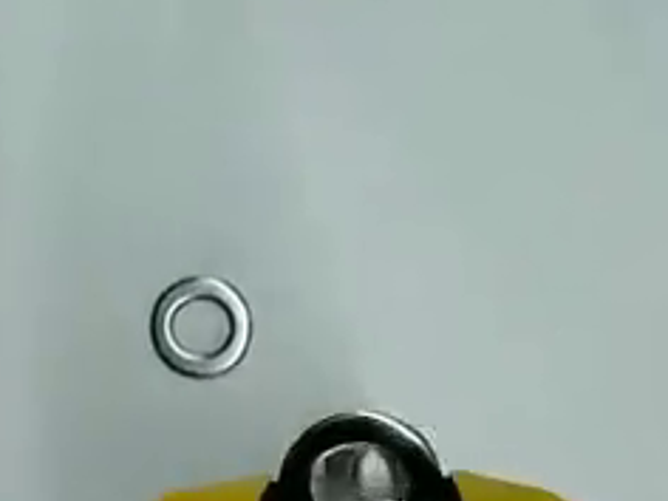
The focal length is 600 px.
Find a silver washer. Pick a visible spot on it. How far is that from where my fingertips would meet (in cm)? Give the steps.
Where the fingertips would meet: at (384, 458), depth: about 12.8 cm
Silver washer: at (182, 360), depth: about 20.2 cm
Ahead = object depth - fingertip depth = 20.2 - 12.8 = 7.4 cm
Right of the fingertips: about -6.5 cm
Down from the fingertips: about -0.4 cm
Distance = sqrt(ahead^2 + right^2 + down^2) = sqrt(7.4^2 + (-6.5)^2 + (-0.4)^2) = 9.9 cm
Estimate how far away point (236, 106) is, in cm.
24.3
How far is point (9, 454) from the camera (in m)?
0.181
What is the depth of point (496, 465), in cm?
20.0
